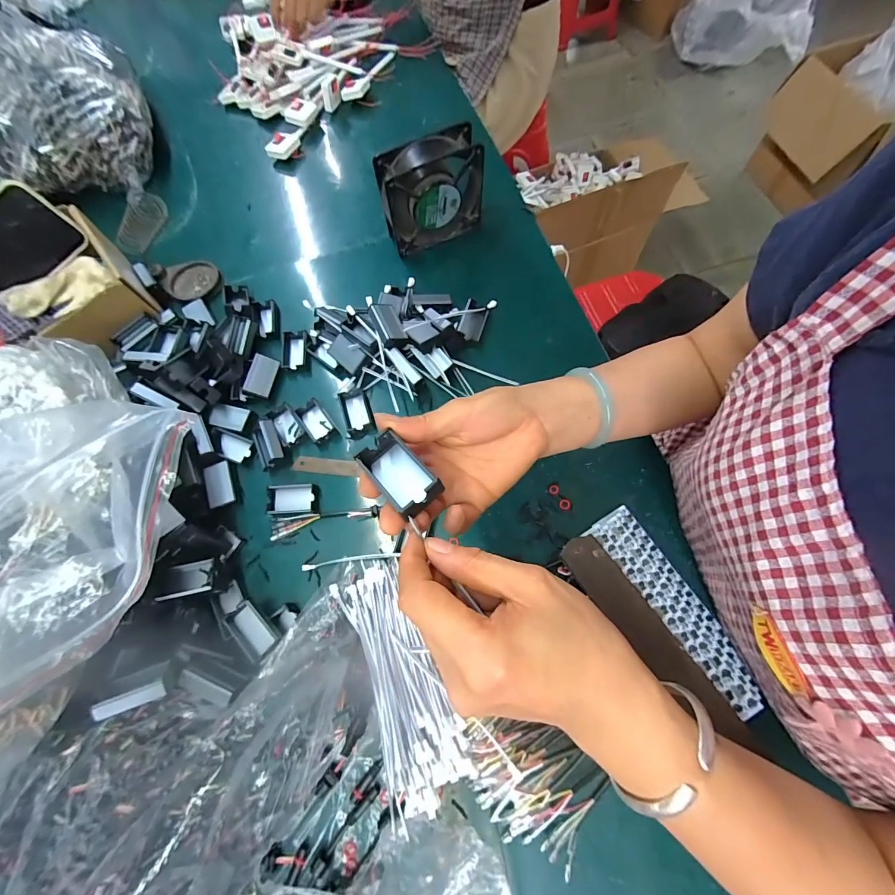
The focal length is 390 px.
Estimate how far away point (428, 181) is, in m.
0.467
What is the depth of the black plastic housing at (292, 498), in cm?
43.1
